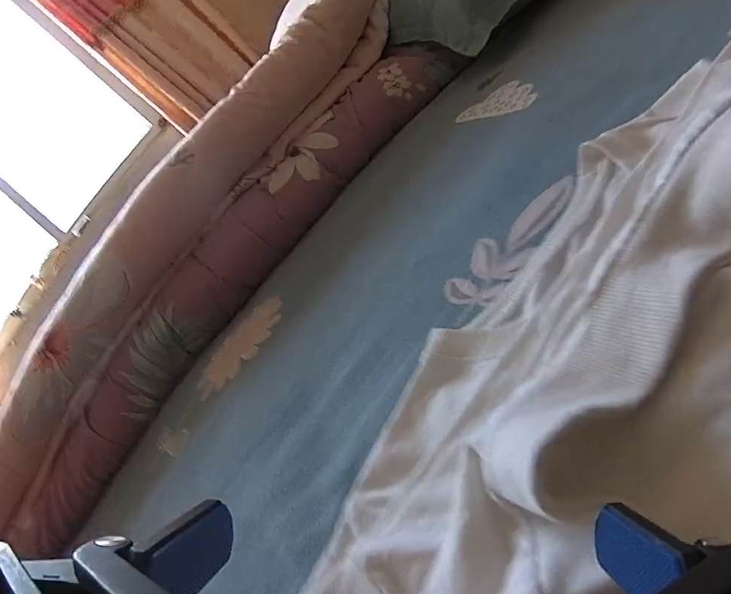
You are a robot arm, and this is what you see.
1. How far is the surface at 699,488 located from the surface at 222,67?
232.4 centimetres.
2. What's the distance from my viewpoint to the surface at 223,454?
46.4 centimetres.
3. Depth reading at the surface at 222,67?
211.8 centimetres.
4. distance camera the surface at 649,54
39.0 centimetres.
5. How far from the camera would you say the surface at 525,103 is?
50.0 centimetres.
